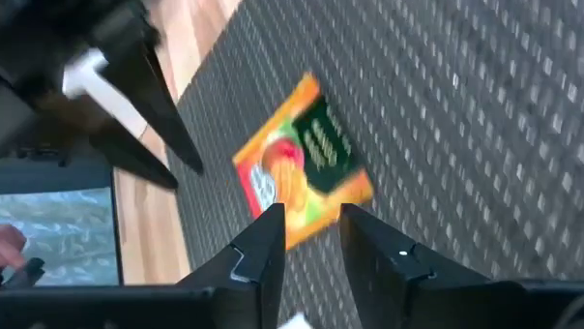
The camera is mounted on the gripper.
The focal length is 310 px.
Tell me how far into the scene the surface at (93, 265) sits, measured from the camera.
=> Depth: 161.5 cm.
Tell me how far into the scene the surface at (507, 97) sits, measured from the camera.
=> Depth: 10.0 cm.
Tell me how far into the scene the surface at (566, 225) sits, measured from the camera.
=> Depth: 8.8 cm.
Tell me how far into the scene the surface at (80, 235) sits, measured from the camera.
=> Depth: 171.0 cm.
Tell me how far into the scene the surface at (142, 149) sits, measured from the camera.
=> Depth: 16.7 cm.
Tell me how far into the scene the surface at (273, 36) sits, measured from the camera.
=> Depth: 18.6 cm.
